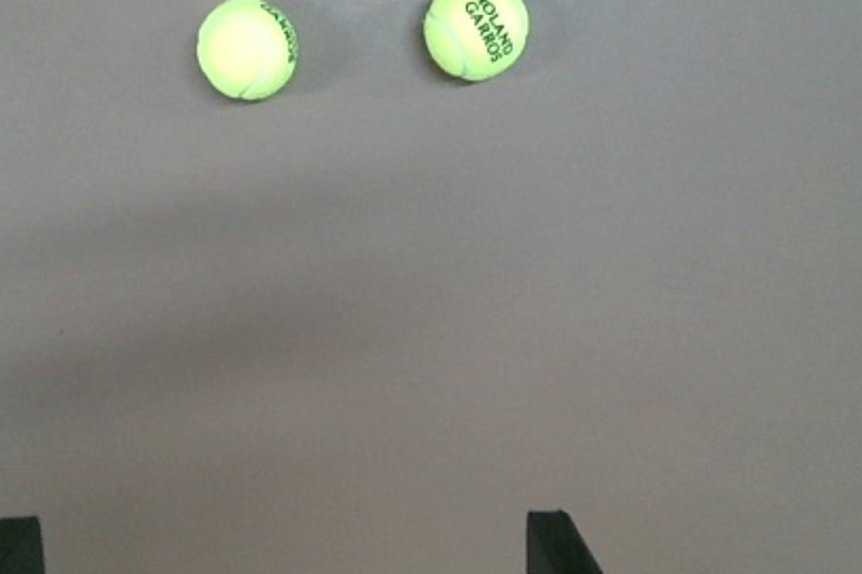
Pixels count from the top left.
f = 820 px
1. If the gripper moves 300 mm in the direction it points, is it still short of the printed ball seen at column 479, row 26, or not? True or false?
true
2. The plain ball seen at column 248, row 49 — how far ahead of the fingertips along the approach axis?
about 15.2 in
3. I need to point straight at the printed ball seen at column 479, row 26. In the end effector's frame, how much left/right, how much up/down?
4.1 in to the right; 5.8 in up
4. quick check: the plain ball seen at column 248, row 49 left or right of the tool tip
left
